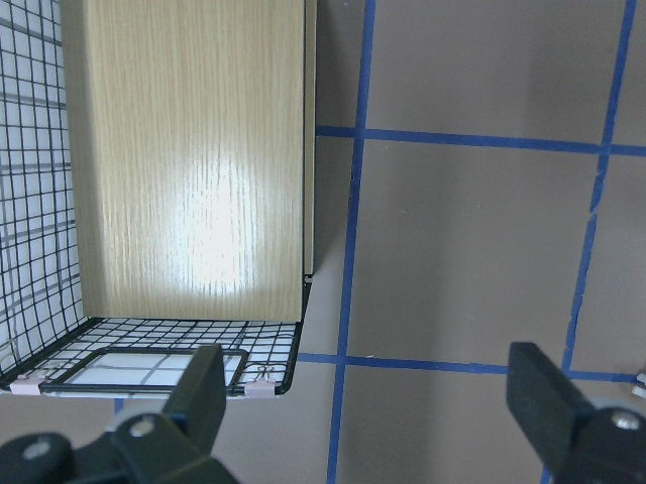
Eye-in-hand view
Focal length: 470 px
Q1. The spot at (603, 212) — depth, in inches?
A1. 18.6

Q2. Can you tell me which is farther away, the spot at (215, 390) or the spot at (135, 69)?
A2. spot at (135, 69)

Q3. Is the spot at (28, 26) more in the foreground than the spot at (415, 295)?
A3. Yes.

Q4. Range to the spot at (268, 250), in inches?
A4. 17.2

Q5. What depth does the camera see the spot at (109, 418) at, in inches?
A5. 19.7

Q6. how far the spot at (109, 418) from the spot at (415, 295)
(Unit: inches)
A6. 13.8

